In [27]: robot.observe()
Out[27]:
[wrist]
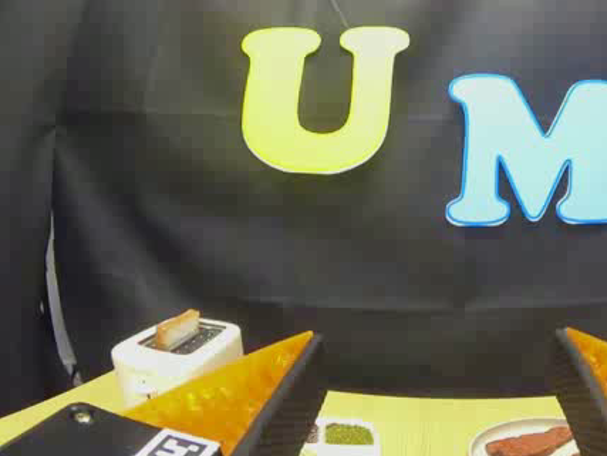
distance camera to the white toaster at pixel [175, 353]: 0.566 m.
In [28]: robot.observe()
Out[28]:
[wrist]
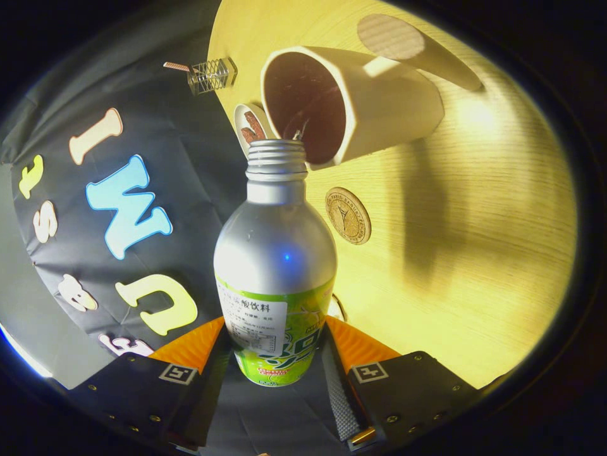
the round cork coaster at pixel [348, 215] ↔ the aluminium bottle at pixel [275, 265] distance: 0.243 m.
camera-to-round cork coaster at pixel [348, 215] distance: 0.307 m.
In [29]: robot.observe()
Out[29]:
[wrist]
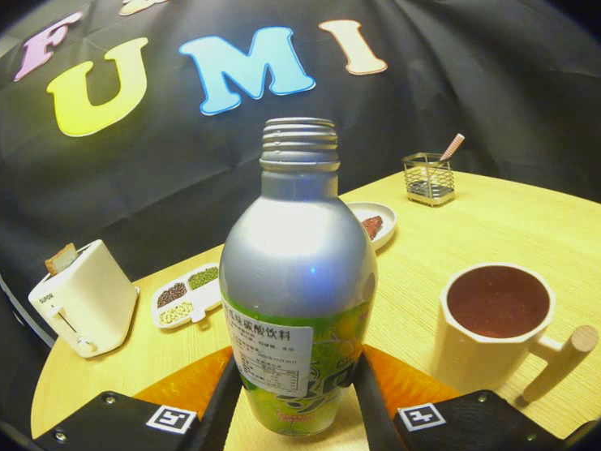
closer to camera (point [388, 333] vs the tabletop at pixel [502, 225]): Point [388, 333].
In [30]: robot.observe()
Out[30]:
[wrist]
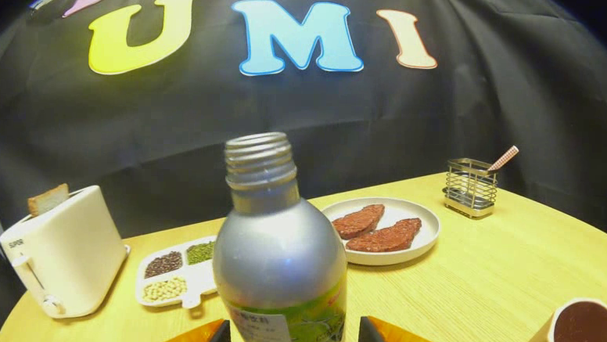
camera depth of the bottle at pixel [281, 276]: 0.084 m.
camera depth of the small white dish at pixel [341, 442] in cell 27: 0.570 m.
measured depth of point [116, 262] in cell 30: 0.297 m.
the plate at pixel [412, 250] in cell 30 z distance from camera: 0.278 m.
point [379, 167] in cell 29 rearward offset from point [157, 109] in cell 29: 0.293 m.
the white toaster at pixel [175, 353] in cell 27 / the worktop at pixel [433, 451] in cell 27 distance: 0.355 m.
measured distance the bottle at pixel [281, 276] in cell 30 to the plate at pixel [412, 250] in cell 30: 0.248 m.
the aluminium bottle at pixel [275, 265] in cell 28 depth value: 0.081 m.
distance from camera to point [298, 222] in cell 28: 0.089 m.
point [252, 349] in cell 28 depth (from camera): 0.098 m.
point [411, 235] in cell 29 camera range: 0.403 m.
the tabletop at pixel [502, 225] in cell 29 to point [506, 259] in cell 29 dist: 0.103 m.
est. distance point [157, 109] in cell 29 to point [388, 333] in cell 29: 0.693 m.
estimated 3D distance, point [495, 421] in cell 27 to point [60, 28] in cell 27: 1.212 m.
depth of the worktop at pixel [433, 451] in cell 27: 0.545 m.
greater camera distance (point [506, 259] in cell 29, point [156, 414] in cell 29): Point [506, 259] in cell 29.
